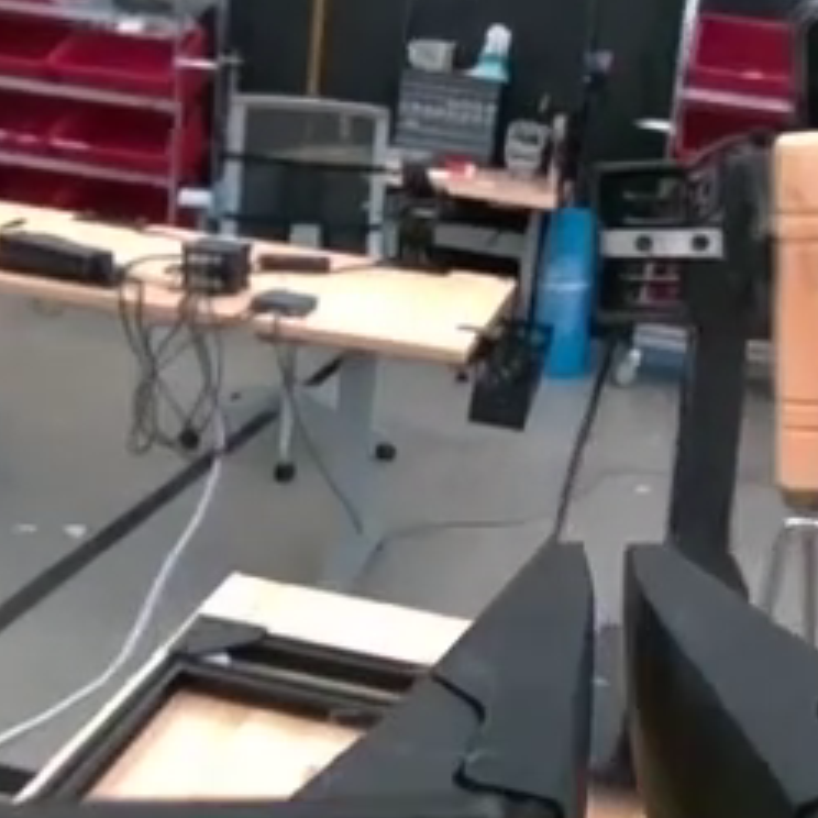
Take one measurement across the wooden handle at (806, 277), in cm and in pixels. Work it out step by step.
Real span ≈ 9.8 cm
Edges: (806, 133), (806, 506)
Apparent span = 506 - 133 = 373 px
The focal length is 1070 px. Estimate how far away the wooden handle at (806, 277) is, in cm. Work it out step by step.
Depth = focal length * real span / apparent span = 1070 * 9.8 / 373 = 28.1 cm
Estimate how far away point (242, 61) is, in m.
5.200
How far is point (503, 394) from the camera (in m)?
2.356
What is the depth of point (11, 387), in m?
3.804
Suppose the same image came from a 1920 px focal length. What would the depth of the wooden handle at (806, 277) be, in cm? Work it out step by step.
Depth = focal length * real span / apparent span = 1920 * 9.8 / 373 = 50.4 cm
